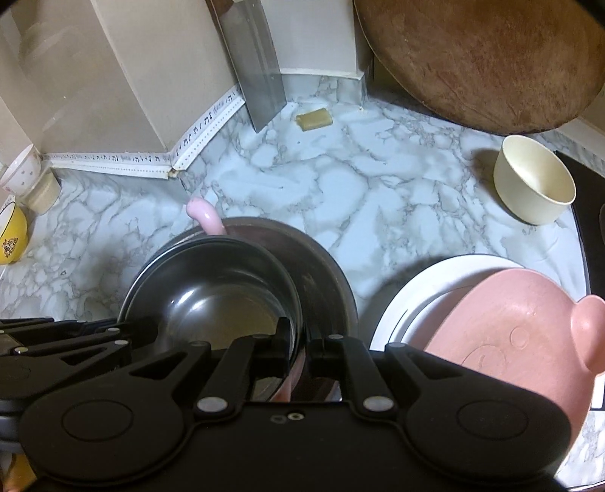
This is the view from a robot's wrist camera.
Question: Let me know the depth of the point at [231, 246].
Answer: 0.173 meters

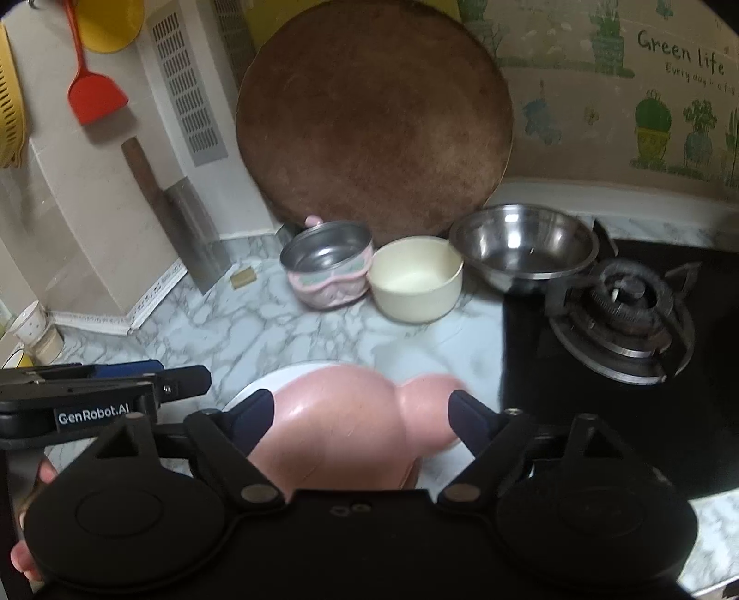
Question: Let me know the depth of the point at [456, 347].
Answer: 0.366 meters

